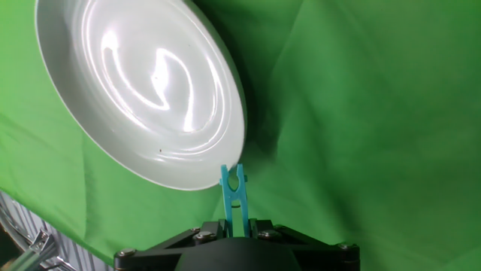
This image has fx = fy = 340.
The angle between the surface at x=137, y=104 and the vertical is 86°.
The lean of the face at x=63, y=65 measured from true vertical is 22°.
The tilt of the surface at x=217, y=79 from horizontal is 16°.
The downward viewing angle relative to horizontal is 44°.
